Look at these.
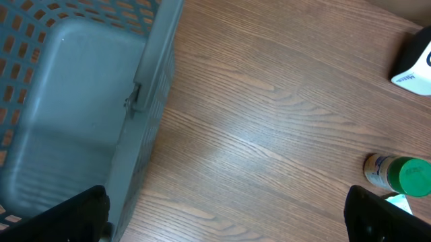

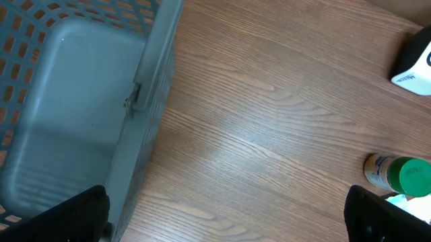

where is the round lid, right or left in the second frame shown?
right

